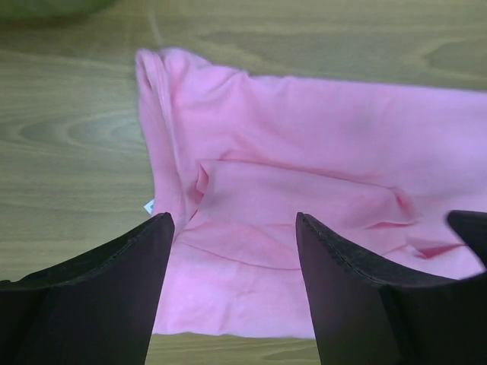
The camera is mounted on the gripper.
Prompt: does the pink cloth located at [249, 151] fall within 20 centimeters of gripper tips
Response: Yes.

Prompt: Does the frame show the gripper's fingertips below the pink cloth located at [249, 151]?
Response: Yes.

